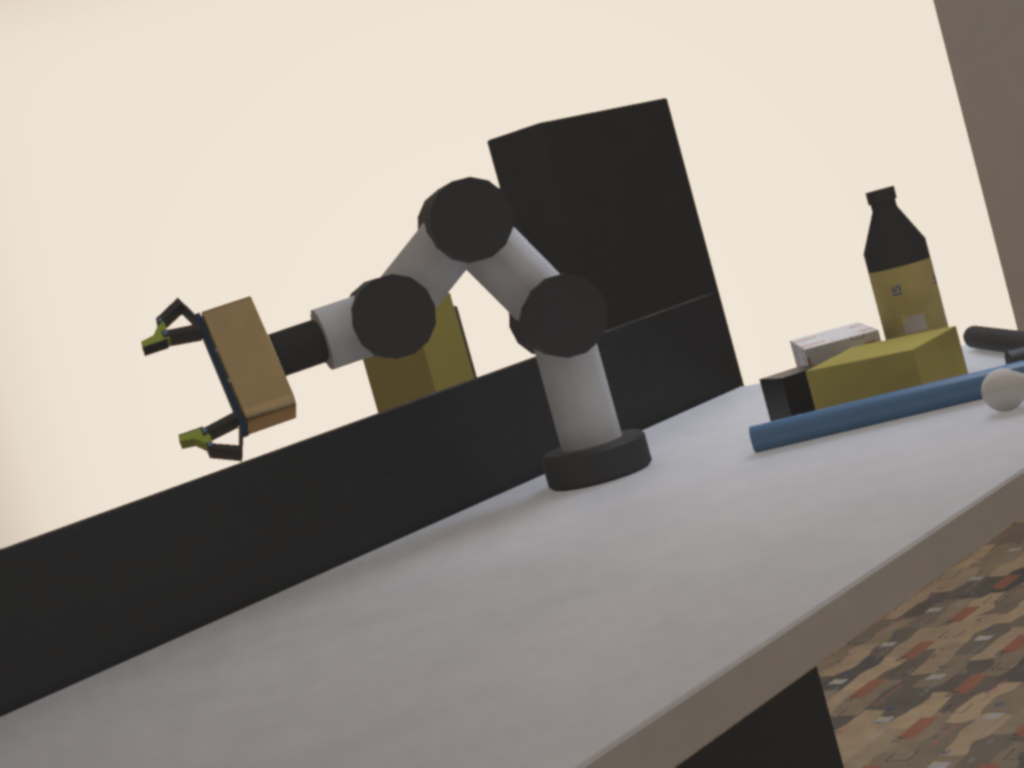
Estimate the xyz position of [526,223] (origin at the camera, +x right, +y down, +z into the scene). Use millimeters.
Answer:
(34, -379, 4148)

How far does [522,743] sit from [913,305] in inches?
39.62

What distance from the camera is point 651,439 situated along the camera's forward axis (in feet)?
6.29

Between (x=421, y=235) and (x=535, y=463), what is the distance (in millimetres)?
317

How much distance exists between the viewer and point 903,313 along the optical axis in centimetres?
177.9

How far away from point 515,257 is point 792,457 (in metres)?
0.34

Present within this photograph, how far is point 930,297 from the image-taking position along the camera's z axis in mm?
1779

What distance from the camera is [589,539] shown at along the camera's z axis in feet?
4.64

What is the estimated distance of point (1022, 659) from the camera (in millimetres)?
2992

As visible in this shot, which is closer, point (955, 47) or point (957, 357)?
point (957, 357)

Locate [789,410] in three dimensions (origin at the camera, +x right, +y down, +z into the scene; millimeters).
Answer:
(273, 26, 1730)

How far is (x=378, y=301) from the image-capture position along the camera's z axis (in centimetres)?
167.4

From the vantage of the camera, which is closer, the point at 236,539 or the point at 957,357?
the point at 236,539

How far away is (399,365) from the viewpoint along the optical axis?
285.1 centimetres

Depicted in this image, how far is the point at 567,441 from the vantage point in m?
1.72

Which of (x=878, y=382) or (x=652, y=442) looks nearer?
(x=878, y=382)

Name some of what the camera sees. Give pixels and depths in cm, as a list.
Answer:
- box [887, 367]: 163.5 cm

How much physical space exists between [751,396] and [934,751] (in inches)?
35.37
